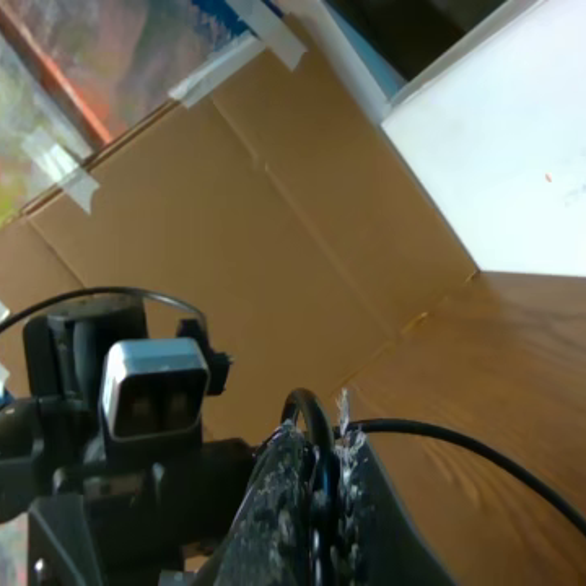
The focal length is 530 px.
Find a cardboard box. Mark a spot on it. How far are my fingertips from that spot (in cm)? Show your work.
Where the fingertips would meet: pixel (311, 483), depth: about 9.5 cm
Cardboard box: pixel (264, 217), depth: about 96.7 cm
Forward = object depth - fingertip depth = 96.7 - 9.5 = 87.2 cm
Right of the fingertips: about -8.7 cm
Down from the fingertips: about -16.7 cm
Straight-line distance = sqrt(forward^2 + right^2 + down^2) = sqrt(87.2^2 + (-8.7)^2 + (-16.7)^2) = 89.2 cm
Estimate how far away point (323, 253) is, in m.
0.992
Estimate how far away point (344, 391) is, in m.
0.976
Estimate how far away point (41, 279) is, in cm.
90.5
